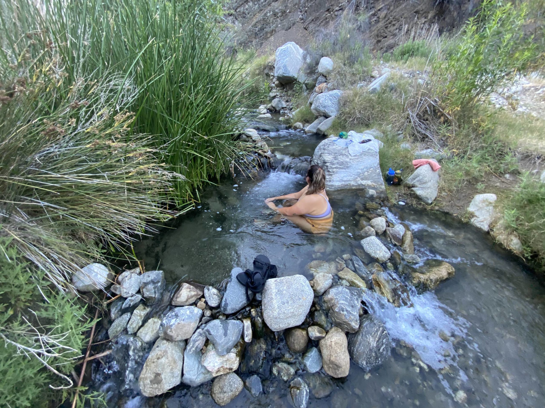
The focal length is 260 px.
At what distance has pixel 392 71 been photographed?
750 centimetres

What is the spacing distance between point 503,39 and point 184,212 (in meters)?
5.50

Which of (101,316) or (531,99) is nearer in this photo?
(101,316)

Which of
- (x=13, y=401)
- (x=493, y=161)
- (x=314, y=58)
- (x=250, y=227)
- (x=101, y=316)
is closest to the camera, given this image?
(x=13, y=401)

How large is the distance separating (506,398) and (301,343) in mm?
1641

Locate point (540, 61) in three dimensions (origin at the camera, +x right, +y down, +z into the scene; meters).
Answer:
(4.63, -2.47, 4.57)

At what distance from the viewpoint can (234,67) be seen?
4449 mm

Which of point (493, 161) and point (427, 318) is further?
point (493, 161)

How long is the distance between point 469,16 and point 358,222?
10.7 metres

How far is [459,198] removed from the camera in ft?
14.2

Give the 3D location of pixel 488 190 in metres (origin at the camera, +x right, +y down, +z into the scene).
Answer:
(3.42, -0.22, 4.20)

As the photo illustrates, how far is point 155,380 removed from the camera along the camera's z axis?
2.00m

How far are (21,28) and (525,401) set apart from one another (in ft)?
16.9

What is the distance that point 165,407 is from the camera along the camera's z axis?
1.96m

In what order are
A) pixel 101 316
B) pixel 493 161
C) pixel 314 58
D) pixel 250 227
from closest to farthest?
pixel 101 316 < pixel 250 227 < pixel 493 161 < pixel 314 58

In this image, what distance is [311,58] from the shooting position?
977 centimetres

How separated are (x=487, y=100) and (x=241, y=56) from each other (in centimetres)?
797

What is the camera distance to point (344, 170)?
4824mm

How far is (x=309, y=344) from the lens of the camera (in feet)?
7.75

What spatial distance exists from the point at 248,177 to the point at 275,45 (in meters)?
14.4

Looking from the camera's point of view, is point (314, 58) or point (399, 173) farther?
point (314, 58)

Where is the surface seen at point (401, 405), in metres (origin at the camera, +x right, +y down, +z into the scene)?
(1.00, 1.57, 2.05)

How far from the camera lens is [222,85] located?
3.77m
